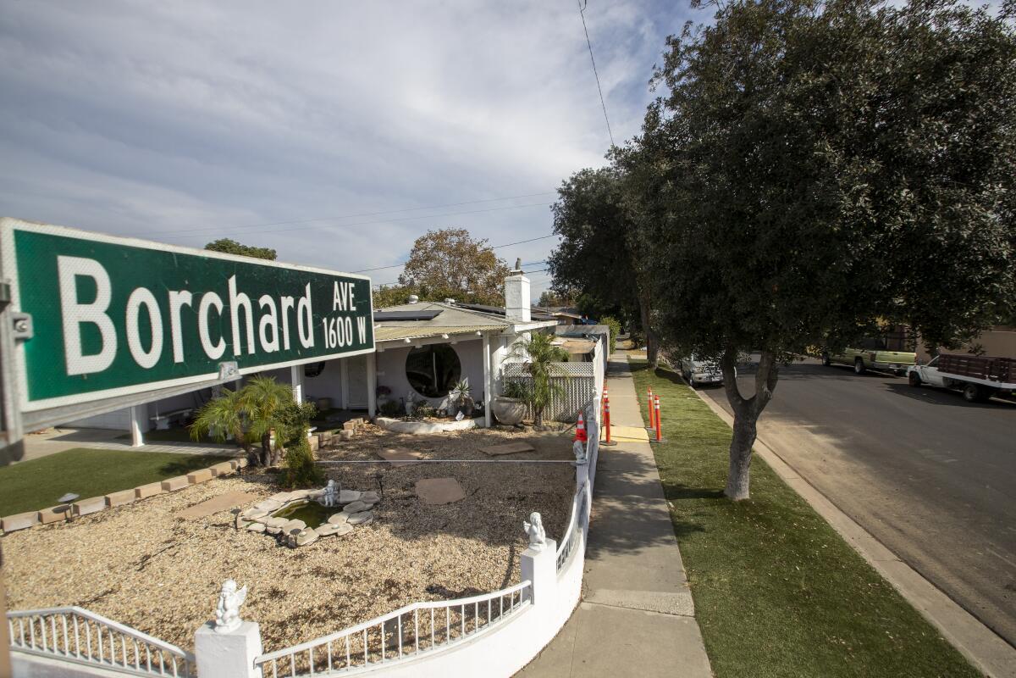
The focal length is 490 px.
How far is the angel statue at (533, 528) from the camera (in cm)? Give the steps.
Edge pixels: (531, 512), (541, 548)
Physical span ≈ 30.9 cm
Span in the image = √((541 − 531)² + (548 − 512)²) = 37 px
Depth = focal length × physical span / span in the image = 490 × 30.9 / 37 = 409.2 cm
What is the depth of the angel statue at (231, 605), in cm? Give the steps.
Edge pixels: (232, 579), (222, 632)
Physical span ≈ 31.7 cm
Span in the image = √((232 − 222)² + (632 − 579)²) = 54 px
Depth = focal length × physical span / span in the image = 490 × 31.7 / 54 = 287.6 cm
